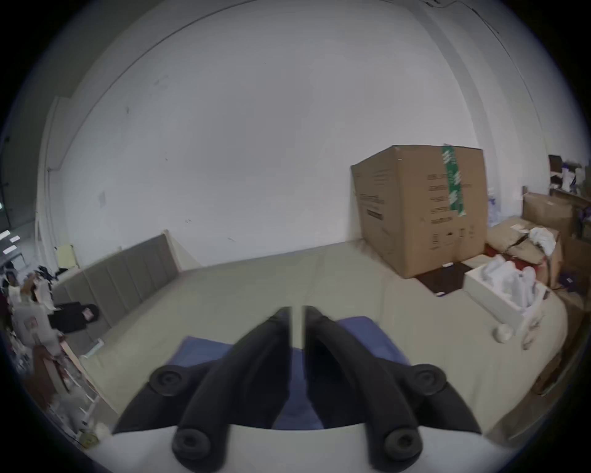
Tell me how far into the scene the surface at <216, 226> sits, measured from the camera. -> 118.9 cm
Work out how far the surface at <199, 186> is from the camera's viewpoint. -> 111.9 cm
From where this photo was taken, how far away is the surface at <209, 194>? -> 113.3 cm
